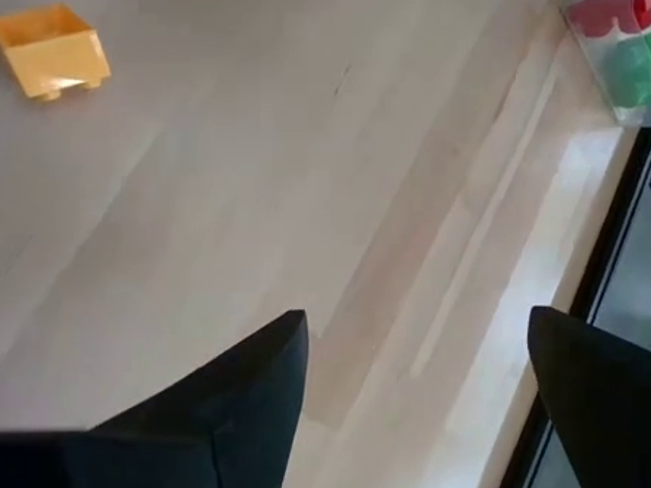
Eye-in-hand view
Q: How far laterally do the gripper fingers have to travel to be aligned with the small orange block? Reply in plain English.
A: In the left-right direction, the small orange block is displaced from the claw by 13.0 cm left.
Q: Up or down from the gripper's aim in the wrist cam: how far to the small orange block? Reply in plain English.
A: The vertical component of the small orange block's offset from the gripper axis, in the wrist image, is 6.7 cm up.
Q: Tell me the along-axis distance from the gripper's tips to the small orange block. Reply in plain English.
A: The forward offset of the small orange block from the gripper's fingertips along the gripper's axis is 9.4 cm.
